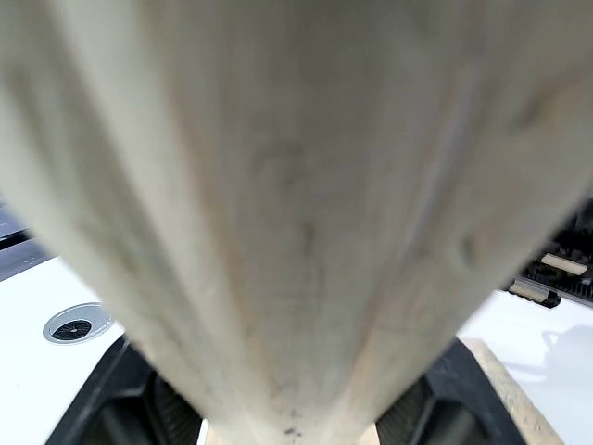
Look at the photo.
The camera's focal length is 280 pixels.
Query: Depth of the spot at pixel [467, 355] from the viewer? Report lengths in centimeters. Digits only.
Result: 7.1
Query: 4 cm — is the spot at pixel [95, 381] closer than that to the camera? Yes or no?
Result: no
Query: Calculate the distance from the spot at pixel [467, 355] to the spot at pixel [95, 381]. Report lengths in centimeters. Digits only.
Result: 8.7
